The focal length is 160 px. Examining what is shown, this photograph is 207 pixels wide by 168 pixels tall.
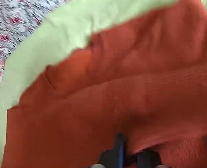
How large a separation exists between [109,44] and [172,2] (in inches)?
4.25

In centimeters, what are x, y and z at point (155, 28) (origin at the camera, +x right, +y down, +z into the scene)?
(5.8, -6.6, 17.4)

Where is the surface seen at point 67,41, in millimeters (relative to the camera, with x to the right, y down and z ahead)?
(-76, -89, 331)

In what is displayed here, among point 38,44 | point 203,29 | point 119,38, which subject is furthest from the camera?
point 38,44

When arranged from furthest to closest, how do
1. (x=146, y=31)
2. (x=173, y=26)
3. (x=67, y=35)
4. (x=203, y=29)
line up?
(x=67, y=35) → (x=146, y=31) → (x=173, y=26) → (x=203, y=29)

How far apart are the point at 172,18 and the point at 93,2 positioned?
22.0 centimetres

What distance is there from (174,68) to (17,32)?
550mm

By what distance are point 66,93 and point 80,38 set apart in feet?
0.369

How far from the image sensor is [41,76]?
328 mm

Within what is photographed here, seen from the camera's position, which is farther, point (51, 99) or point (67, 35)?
point (67, 35)

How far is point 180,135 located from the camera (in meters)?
0.092

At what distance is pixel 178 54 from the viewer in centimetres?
14.0

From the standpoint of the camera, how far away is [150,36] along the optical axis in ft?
0.586

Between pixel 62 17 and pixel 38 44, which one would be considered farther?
pixel 38 44

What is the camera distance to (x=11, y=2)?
393mm

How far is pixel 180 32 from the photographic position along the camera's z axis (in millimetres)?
144

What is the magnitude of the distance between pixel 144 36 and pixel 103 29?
87 mm

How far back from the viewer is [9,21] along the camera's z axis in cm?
45.4

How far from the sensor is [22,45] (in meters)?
0.540

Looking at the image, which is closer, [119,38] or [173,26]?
[173,26]

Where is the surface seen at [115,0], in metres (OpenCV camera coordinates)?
(0.017, -0.158, 0.277)

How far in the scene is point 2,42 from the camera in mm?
557
